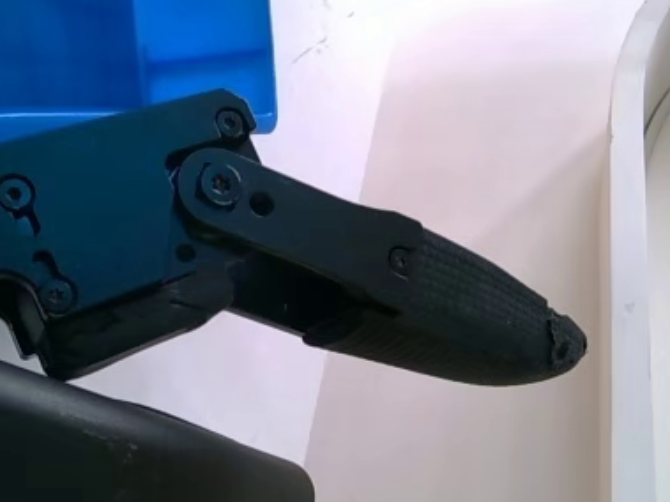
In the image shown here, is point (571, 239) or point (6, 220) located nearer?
point (6, 220)

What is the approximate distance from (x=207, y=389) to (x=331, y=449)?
0.520 m

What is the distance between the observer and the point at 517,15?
111.1 centimetres

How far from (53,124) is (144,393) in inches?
7.93

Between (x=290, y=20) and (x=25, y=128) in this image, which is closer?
(x=25, y=128)

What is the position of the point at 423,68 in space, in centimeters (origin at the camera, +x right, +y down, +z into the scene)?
(13.5, -28.6, 112.7)

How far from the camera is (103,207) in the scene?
0.082 metres

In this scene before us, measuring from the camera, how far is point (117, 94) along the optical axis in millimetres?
324

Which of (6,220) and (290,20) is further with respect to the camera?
(290,20)

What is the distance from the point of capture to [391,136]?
3.581 feet

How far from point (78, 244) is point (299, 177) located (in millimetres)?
495

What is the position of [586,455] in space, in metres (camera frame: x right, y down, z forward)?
(0.291, 0.239, 0.828)

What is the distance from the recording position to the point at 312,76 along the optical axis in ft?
1.972

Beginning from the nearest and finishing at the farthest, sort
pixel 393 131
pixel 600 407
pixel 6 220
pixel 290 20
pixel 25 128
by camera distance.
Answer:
pixel 6 220 < pixel 25 128 < pixel 290 20 < pixel 600 407 < pixel 393 131

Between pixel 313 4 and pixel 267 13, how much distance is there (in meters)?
0.290

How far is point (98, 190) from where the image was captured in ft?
0.269

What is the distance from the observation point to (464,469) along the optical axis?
2.795 ft

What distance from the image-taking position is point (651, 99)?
0.981m

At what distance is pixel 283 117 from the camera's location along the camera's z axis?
540mm

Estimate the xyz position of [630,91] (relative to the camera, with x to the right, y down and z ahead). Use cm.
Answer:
(34.7, -18.8, 86.8)

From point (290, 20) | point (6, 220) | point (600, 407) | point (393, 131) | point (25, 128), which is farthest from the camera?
point (393, 131)

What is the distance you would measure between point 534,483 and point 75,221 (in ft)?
2.751

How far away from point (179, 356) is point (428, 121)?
779mm
